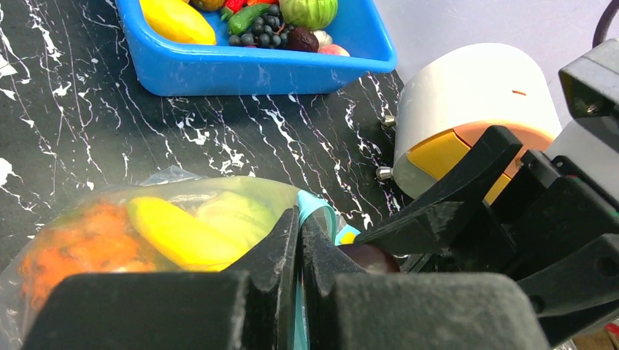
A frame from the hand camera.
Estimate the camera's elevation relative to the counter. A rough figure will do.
~37cm

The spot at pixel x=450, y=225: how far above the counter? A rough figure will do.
~24cm

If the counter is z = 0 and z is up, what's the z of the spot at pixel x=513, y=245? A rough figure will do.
~28cm

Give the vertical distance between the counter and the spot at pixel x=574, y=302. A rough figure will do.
~31cm

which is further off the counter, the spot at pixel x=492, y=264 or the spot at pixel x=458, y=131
The spot at pixel x=492, y=264

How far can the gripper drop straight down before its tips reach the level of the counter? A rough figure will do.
~25cm

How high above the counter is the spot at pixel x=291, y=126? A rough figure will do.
~0cm

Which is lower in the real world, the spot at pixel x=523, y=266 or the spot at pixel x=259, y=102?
The spot at pixel x=259, y=102

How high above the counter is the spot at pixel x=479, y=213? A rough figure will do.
~26cm

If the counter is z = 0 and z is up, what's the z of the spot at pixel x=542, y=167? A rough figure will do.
~31cm

